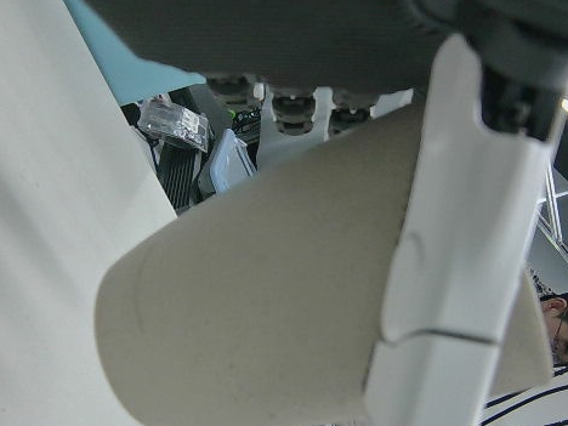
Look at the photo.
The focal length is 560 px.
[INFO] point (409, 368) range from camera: 83 mm
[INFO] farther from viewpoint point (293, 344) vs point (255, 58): point (293, 344)
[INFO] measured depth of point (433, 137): 80 mm
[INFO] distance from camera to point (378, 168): 112 mm
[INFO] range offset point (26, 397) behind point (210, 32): 191 mm
